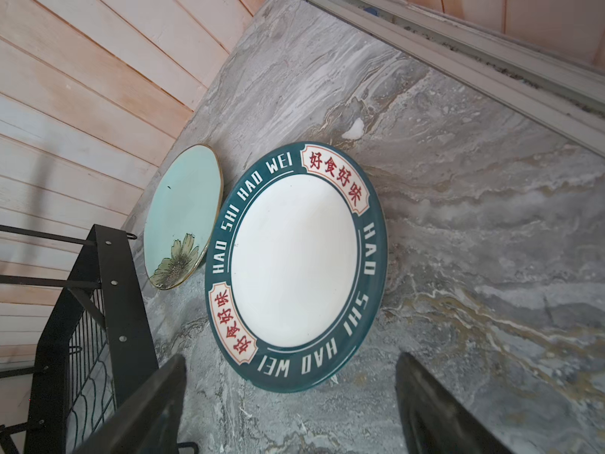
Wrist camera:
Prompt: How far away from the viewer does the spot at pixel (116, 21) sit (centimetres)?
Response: The range from the camera to the spot at pixel (116, 21) is 35.3 centimeters.

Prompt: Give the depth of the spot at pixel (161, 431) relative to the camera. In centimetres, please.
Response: The range from the camera to the spot at pixel (161, 431) is 6.5 centimeters.

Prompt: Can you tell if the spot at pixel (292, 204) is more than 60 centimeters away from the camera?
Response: no

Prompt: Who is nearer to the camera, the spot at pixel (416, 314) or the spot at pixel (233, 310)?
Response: Of the spot at pixel (416, 314) and the spot at pixel (233, 310), nearest the camera position is the spot at pixel (416, 314).

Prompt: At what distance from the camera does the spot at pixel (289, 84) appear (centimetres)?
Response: Seen from the camera, the spot at pixel (289, 84) lies at a depth of 30.6 centimeters.

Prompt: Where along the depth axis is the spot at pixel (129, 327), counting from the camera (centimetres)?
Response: Looking through the camera, the spot at pixel (129, 327) is about 31.2 centimeters away.

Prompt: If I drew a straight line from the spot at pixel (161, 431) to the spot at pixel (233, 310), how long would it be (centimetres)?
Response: The vector from the spot at pixel (161, 431) to the spot at pixel (233, 310) has a length of 20.0 centimeters.

